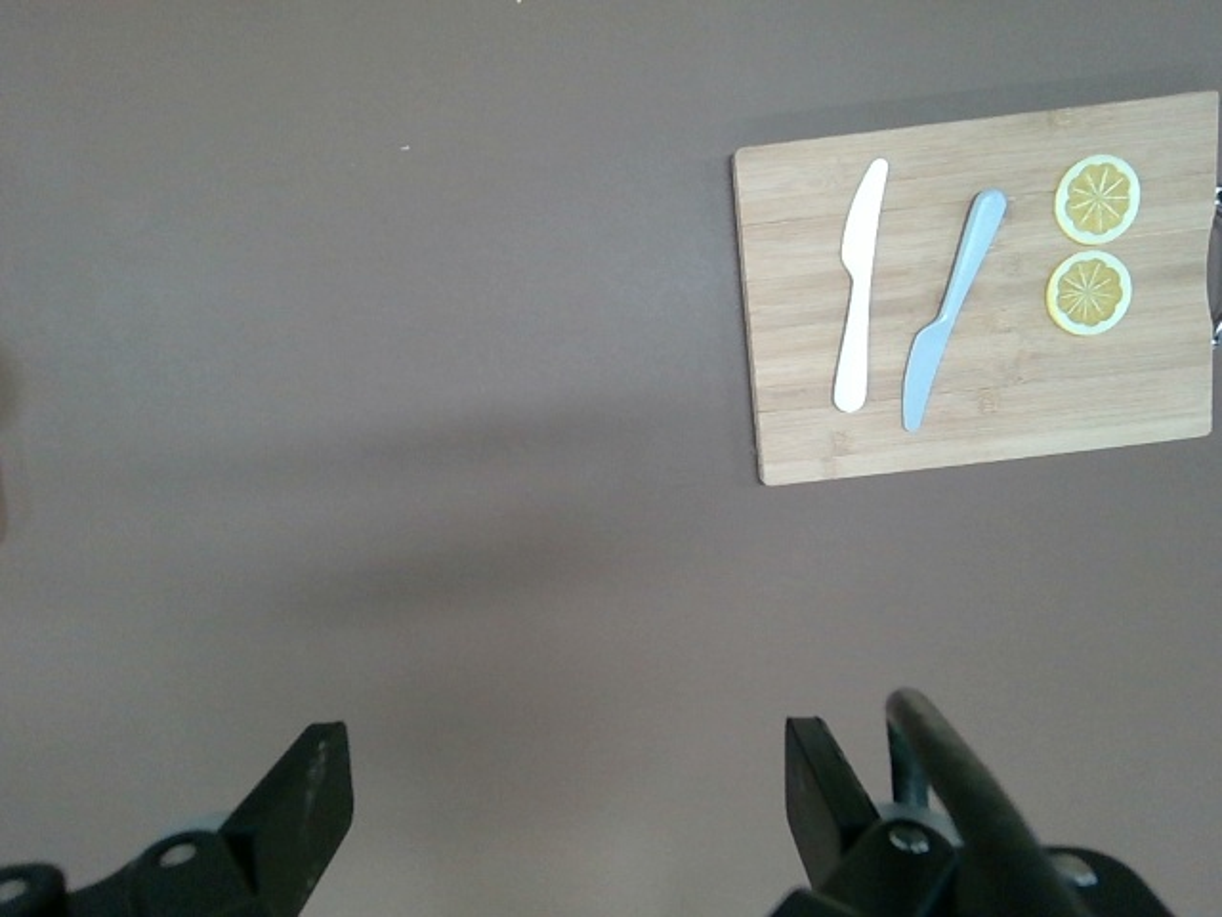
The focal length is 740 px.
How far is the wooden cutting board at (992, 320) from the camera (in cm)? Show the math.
Real size ≈ 23.6 cm
Edge pixels: (970, 120), (1008, 456)
Size in pixels = √((1008 − 970)² + (456 − 120)²) = 338 px
Distance from the camera = focal length × real size ÷ size in pixels = 740 × 23.6 ÷ 338 = 51.7 cm
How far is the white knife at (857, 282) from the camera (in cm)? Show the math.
Real size ≈ 16.8 cm
Edge pixels: (845, 411), (868, 166)
Size in pixels = √((868 − 845)² + (411 − 166)²) = 246 px
Distance from the camera = focal length × real size ÷ size in pixels = 740 × 16.8 ÷ 246 = 50.5 cm
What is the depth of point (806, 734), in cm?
13.7
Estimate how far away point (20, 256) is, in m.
0.532
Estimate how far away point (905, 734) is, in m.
0.123
